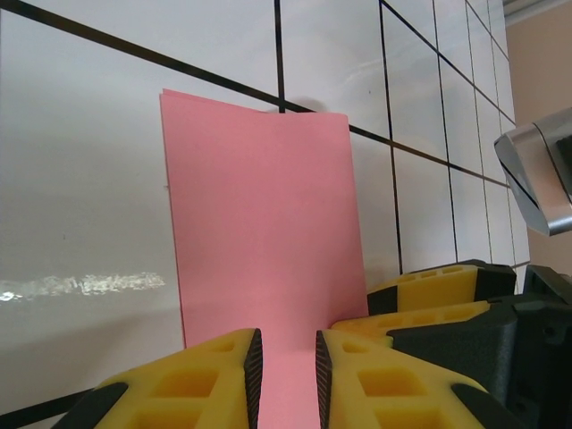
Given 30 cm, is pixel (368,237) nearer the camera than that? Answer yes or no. yes
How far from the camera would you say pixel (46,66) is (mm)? 92 mm
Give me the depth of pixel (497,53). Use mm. 478 mm
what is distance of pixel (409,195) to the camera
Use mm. 239 mm
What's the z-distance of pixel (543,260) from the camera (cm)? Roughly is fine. 54 cm
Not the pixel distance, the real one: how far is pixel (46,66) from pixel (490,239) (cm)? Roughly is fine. 40 cm
